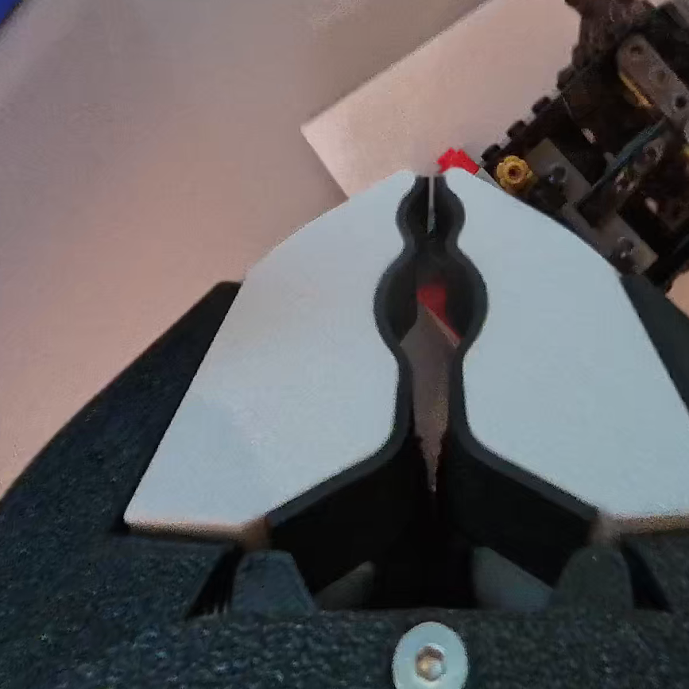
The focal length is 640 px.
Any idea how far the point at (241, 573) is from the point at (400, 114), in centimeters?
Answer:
~11.4 cm
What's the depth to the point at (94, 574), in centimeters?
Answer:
Looks like 6.9 cm.
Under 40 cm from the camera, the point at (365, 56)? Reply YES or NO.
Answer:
YES.
